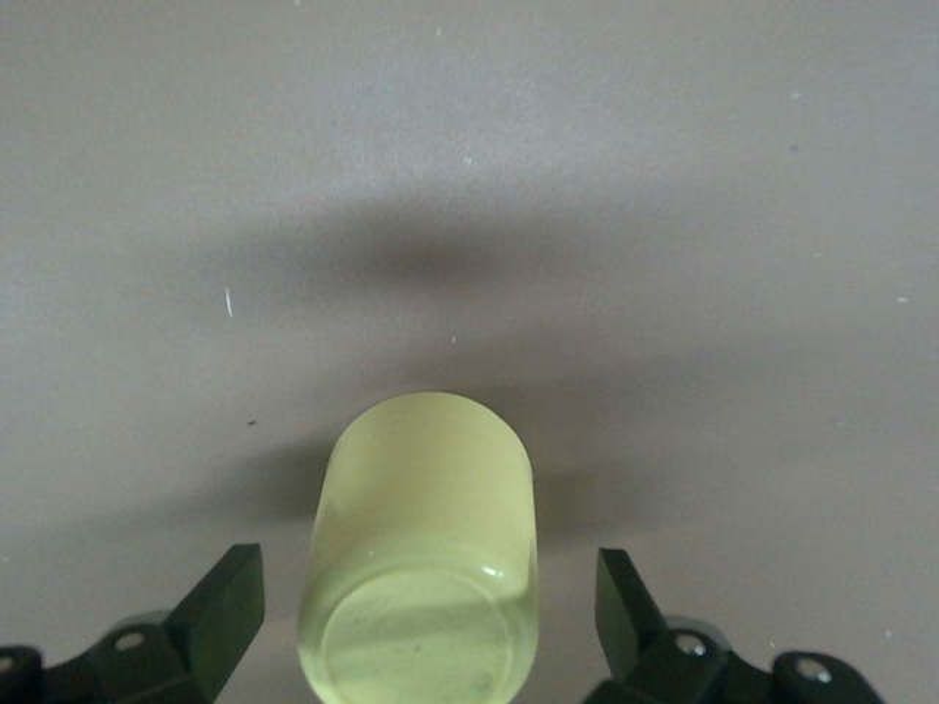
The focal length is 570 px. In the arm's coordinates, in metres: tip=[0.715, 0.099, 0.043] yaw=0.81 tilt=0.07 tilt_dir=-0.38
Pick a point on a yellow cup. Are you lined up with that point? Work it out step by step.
Yellow cup: at (418, 612)
Going straight down, the gripper lands at: (435, 560)
Offset right in the image ≈ -0.002 m
Offset up in the image ≈ 0.012 m (measured parallel to the ground, though from here the point appears below the landing spot)
Image right, in the arm's axes = (cos(yaw), sin(yaw)) = (cos(0.81), sin(0.81)) = (0.689, 0.724)
Image up, in the arm's axes = (-sin(yaw), cos(yaw)) = (-0.724, 0.689)
Move = offset right × image right + offset up × image up = -0.002 × (0.689, 0.724) + 0.012 × (-0.724, 0.689) = (-0.010, 0.007) m
New position = tip + move = (0.715, 0.099) + (-0.010, 0.007) = (0.705, 0.106) m
Length of the move = √((-0.010)² + 0.007²) = 0.012 m
Lined up (within 0.02 m)? 0.012 < 0.02, so yes
